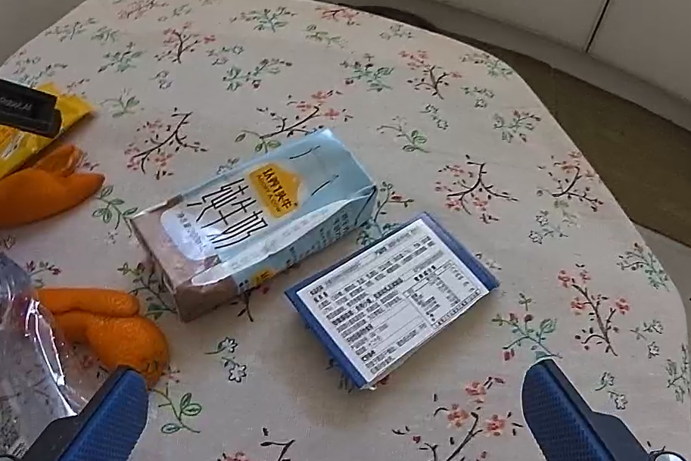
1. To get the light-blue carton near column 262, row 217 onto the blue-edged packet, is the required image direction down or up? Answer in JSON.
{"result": "down"}
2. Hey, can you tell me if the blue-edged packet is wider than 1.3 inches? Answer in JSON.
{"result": true}
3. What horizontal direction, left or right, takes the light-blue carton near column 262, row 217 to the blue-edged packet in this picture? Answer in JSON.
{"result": "right"}
